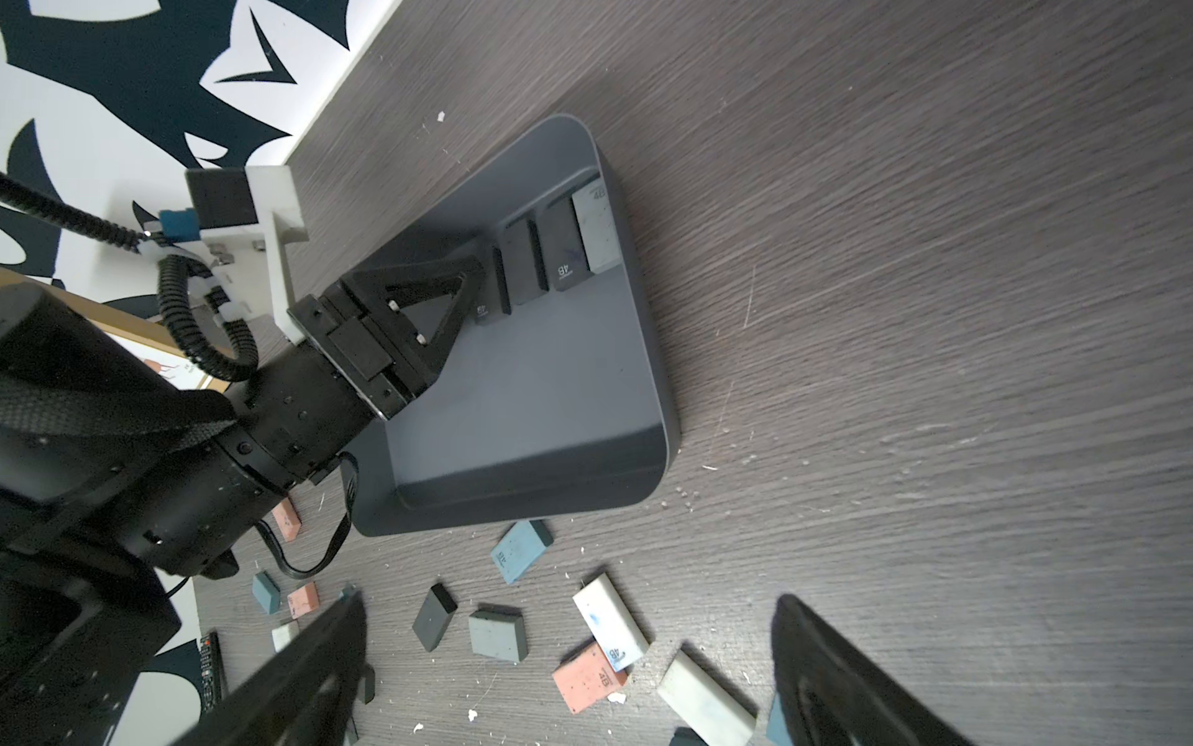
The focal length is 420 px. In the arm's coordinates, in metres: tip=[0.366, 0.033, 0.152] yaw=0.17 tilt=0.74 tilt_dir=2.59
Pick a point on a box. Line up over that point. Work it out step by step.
Box: pixel (548, 388)
Going straight down, the gripper lands at: (737, 484)
Gap right in the picture ≈ -0.117 m
Gap up in the picture ≈ 0.042 m
Picture right, in the arm's axes = (cos(yaw), sin(yaw)) = (cos(0.17), sin(0.17)) = (0.986, 0.169)
Picture up, in the arm's axes = (-sin(yaw), cos(yaw)) = (-0.169, 0.986)
Move = gap right × picture right + gap up × picture up = -0.117 × (0.986, 0.169) + 0.042 × (-0.169, 0.986) = (-0.122, 0.022) m
Target = tip + move = (0.366, 0.033) + (-0.122, 0.022) = (0.244, 0.055) m
Length of the move = √((-0.122)² + 0.022²) = 0.124 m
Lined up before moving (within 0.02 m)? 0.124 ≥ 0.02, so no
